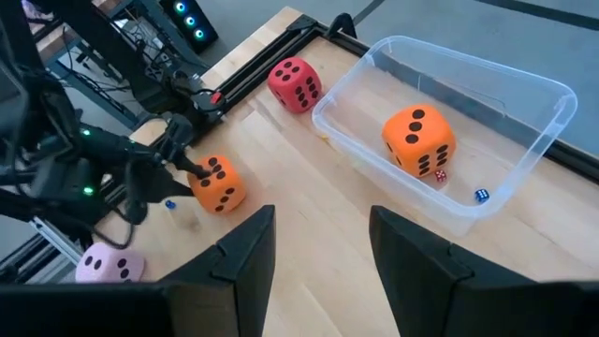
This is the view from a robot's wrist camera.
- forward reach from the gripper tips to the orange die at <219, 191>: 37.5 centimetres
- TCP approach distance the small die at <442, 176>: 34.1 centimetres
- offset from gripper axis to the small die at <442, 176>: 21.4 centimetres right / 12.3 centimetres down
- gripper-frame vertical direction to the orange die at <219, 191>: down
